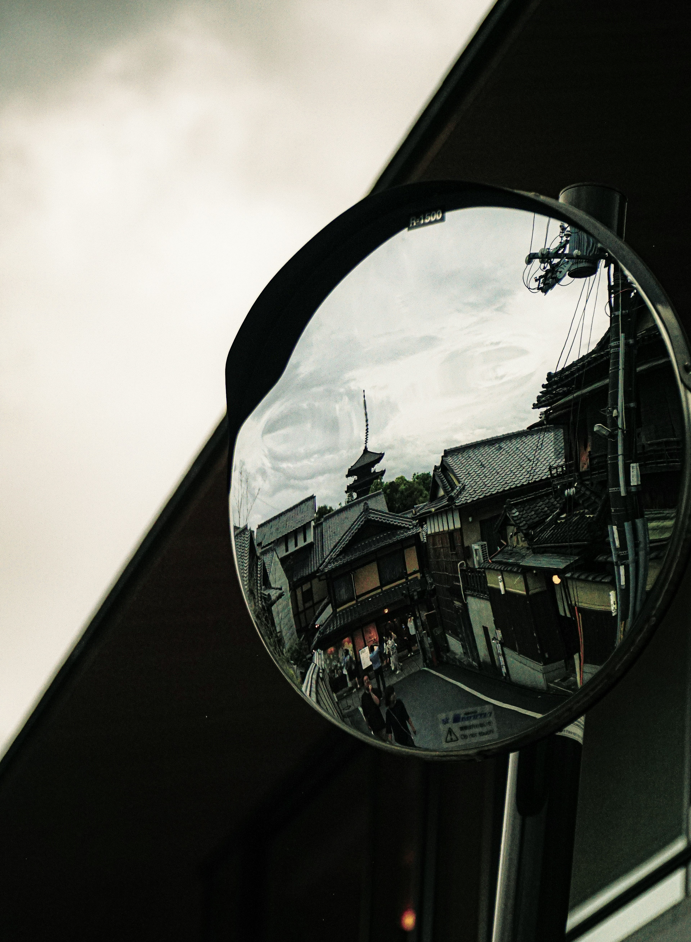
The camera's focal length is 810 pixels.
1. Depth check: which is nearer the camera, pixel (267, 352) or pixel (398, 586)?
pixel (398, 586)
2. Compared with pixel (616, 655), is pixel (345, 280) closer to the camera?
No
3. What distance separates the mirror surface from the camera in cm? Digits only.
113.8
